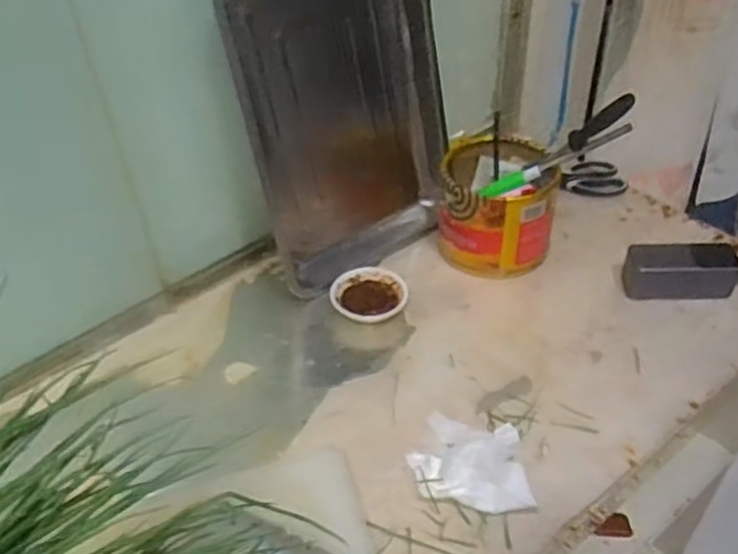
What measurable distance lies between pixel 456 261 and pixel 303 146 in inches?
9.15

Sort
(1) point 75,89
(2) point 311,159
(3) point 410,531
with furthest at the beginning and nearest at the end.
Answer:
1. (2) point 311,159
2. (1) point 75,89
3. (3) point 410,531

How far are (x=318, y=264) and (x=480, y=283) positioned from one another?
20.1 cm

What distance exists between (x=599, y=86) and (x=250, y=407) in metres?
0.815

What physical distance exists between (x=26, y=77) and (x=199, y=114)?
0.183m

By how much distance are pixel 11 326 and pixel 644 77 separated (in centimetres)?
104.7

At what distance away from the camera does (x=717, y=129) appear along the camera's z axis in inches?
60.60

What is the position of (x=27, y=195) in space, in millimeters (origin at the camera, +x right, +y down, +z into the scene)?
(-319, -70, 709)

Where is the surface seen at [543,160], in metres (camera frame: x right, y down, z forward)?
(0.210, -0.132, 0.918)

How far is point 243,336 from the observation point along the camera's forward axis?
0.855m

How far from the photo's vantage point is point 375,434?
0.734m

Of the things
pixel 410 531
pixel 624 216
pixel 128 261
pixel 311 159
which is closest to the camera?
pixel 410 531

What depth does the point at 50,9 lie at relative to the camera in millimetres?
683

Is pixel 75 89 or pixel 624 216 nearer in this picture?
pixel 75 89

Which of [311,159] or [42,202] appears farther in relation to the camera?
[311,159]

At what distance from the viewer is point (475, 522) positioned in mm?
657

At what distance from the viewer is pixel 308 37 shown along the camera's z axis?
869mm

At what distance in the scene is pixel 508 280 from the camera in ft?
3.010

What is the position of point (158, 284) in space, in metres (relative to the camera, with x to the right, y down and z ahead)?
(-0.241, 0.013, 0.849)

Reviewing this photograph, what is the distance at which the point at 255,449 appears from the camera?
2.336ft

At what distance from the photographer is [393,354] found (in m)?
0.826

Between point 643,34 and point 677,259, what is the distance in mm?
528
